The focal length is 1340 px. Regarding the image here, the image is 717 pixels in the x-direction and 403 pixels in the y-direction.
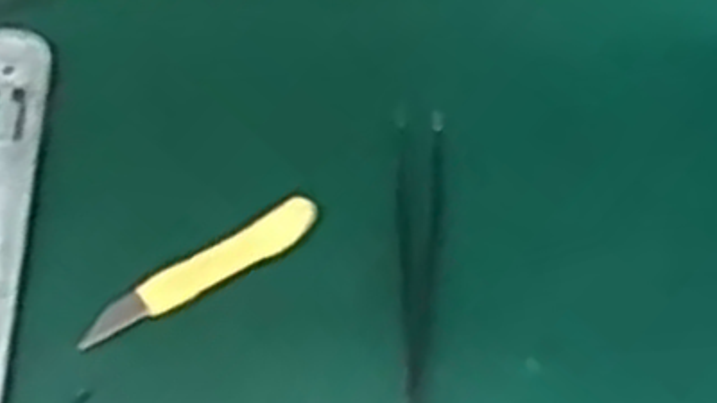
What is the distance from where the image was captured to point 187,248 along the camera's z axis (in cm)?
41.5

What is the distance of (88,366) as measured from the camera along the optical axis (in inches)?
15.93

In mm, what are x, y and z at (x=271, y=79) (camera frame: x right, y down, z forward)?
(-28, -39, 428)

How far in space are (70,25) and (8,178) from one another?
0.06 m

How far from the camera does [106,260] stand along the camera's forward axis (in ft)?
1.35

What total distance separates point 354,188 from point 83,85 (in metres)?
0.10

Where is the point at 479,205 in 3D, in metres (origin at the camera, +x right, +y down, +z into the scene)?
(0.039, 0.001, 0.431)

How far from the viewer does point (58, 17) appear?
0.45 m

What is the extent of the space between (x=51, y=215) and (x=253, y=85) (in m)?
0.08

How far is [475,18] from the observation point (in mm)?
437

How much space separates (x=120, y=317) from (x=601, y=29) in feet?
0.59

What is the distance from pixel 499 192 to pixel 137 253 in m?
0.12

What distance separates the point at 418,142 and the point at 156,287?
0.10 metres

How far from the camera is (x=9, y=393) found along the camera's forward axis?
1.303 ft

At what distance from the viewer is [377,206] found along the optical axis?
425 mm

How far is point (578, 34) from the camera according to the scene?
44.0 cm

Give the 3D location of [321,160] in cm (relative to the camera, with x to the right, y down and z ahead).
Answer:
(-1.2, -1.3, 42.4)

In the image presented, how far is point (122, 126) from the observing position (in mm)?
426
